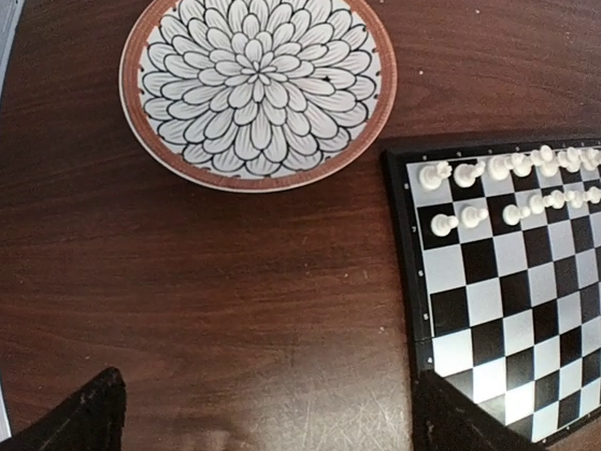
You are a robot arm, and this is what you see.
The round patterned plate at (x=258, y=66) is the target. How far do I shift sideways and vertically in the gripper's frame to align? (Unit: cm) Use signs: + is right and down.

-1.0, -7.6

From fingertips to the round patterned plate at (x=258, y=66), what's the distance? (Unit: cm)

24.3

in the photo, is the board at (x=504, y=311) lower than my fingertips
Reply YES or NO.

NO.

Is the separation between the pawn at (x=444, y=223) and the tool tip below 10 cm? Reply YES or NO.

NO.

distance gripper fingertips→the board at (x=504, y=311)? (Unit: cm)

23.2

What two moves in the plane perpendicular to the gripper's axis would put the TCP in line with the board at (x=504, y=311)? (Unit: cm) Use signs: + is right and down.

18.3, 8.3

